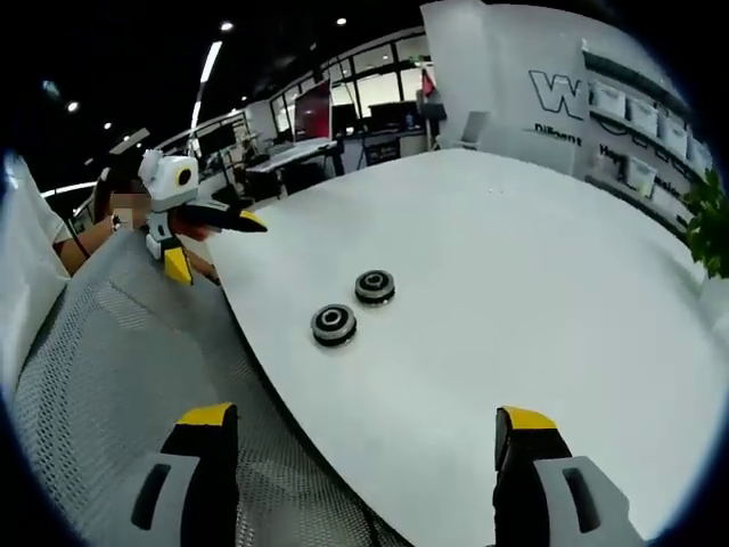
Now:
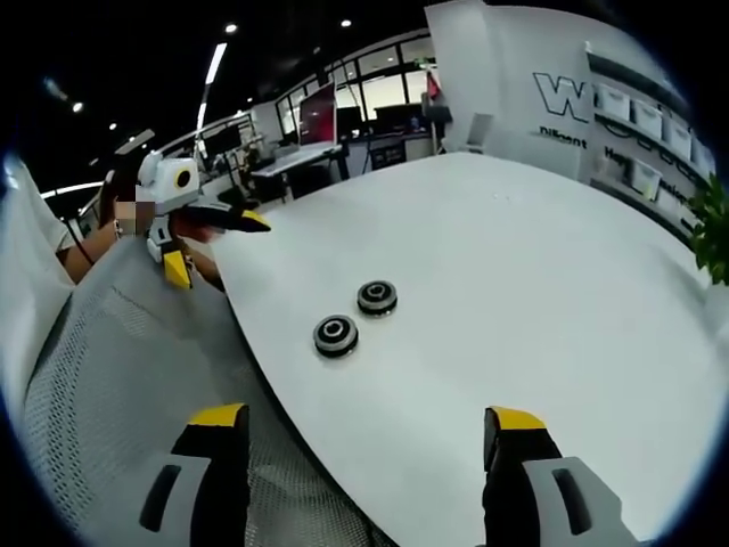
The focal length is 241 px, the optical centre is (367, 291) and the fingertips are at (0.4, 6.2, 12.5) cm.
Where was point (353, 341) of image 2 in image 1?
[351, 330]
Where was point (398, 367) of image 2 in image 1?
[397, 357]
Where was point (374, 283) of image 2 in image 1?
[371, 272]
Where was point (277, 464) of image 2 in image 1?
[275, 459]
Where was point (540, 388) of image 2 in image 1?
[544, 385]
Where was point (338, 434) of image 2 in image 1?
[338, 426]
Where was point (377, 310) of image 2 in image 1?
[375, 299]
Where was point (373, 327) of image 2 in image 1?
[371, 316]
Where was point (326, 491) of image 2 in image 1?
[326, 485]
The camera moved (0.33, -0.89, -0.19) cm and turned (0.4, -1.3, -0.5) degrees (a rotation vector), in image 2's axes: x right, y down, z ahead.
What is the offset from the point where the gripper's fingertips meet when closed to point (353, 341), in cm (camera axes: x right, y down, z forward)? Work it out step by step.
In image 1: (351, 330)
Lens distortion: small
With the camera's turn undone = (351, 330) rotated by (-0.4, 1.3, 0.5) degrees = (356, 332)
Shift in y = 332 − 341 = -9 px, too small to triangulate
Depth ≈ 22.4 cm
Right of the camera = (x − centre x) × depth ÷ focal length = (353 − 367) × 22.4 ÷ 241 = -1.3 cm
Down from the camera = (y − centre y) × depth ÷ focal length = (341 − 291) × 22.4 ÷ 241 = 4.6 cm
Offset = (right, down, depth) − fingertips = (-1.3, 4.6, 22.4) − (0.4, 6.2, 12.5) = (-1.7, -1.6, 9.9) cm
Between the fingers? no
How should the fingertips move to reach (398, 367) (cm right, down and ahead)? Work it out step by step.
In image 1: (397, 357)
Lens distortion: small
With the camera's turn undone = (397, 357) rotated by (-0.4, 1.3, 0.5) degrees = (402, 359)
Shift in y = 359 − 367 = -8 px, too small to triangulate
Depth ≈ 20.7 cm
Right of the camera ≈ 2.8 cm
Down from the camera ≈ 6.7 cm
Offset = (right, down, depth) − fingertips = (2.8, 6.7, 20.7) − (0.4, 6.2, 12.5) = (2.4, 0.5, 8.2) cm
Between the fingers? no
